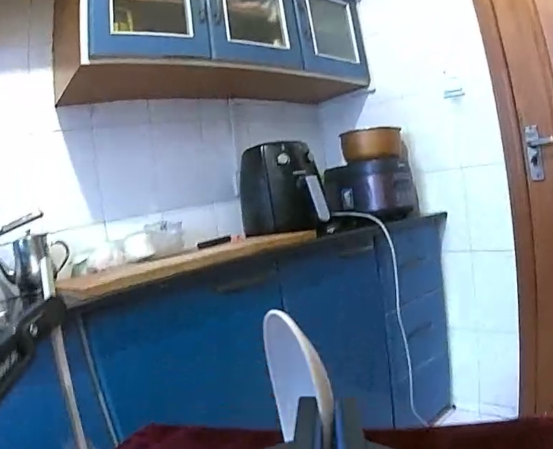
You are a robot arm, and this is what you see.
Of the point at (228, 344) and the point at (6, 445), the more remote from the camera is the point at (228, 344).
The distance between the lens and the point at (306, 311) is 107.2 cm.
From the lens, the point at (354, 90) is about 172.5 cm away.
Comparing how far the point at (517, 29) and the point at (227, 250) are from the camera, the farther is the point at (517, 29).
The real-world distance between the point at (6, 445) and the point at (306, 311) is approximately 75.3 cm.
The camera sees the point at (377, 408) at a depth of 122.7 cm.
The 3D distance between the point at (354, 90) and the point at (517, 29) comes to 70.8 cm.
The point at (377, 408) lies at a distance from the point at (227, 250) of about 71.1 cm.
